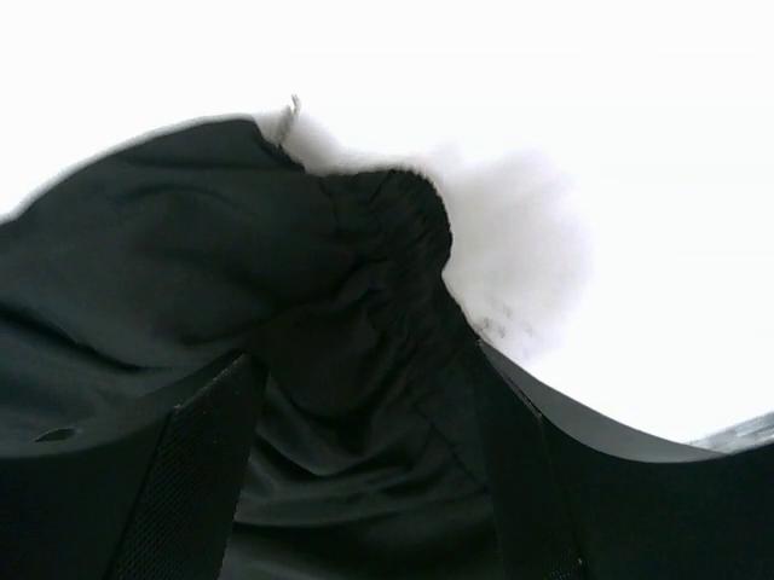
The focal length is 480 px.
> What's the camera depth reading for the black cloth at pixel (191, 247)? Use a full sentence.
Looking through the camera, the black cloth is about 7.0 in away.
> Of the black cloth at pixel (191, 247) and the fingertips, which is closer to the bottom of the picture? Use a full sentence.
The fingertips are closer to the bottom edge than the black cloth at pixel (191, 247).
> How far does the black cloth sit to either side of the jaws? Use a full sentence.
The horizontal offset in the image from the tool tip to the black cloth is 2.7 in left.
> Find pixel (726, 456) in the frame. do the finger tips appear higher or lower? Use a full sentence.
The finger tips are higher in the frame.
